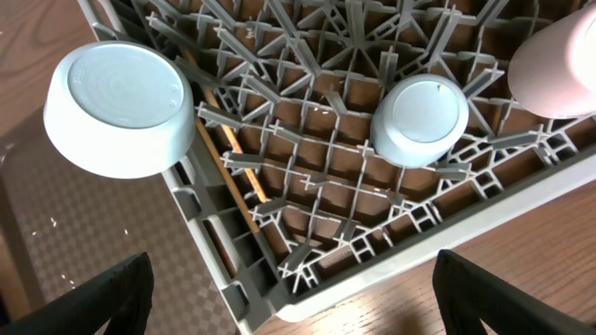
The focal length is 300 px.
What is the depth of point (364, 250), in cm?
30.9
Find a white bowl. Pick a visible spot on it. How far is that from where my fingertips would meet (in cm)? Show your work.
Where the fingertips would meet: pixel (294, 277), depth ≈ 9.5 cm
White bowl: pixel (118, 115), depth ≈ 22.3 cm
Forward = object depth - fingertip depth = 22.3 - 9.5 = 12.8 cm
Right of the fingertips ≈ -13.1 cm
Down from the fingertips ≈ -7.2 cm
Total distance = √(forward² + right² + down²) = √(12.8² + (-13.1)² + (-7.2)²) = 19.7 cm
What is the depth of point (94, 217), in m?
0.409
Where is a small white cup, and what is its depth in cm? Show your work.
Pixel: (419, 124)
Opposite edges: (389, 91), (447, 149)
Size in pixels = √((447 - 389)² + (149 - 91)²) = 82 px
Physical size ≈ 5.7 cm
Depth = focal length · physical size / size in pixels = 300 · 5.7 / 82 = 20.9 cm
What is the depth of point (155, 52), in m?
0.258
